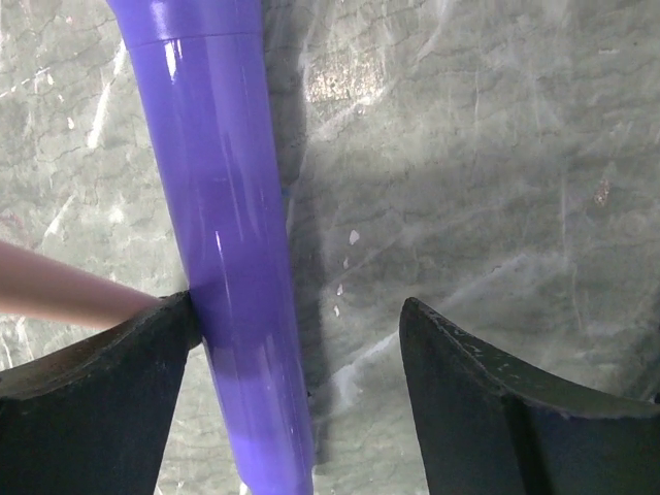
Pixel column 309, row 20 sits 13.3 centimeters from the camera.
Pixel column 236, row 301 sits 13.7 centimeters from the camera.
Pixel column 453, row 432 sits 9.3 centimeters from the camera.
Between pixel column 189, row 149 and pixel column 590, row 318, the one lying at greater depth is pixel column 590, row 318.
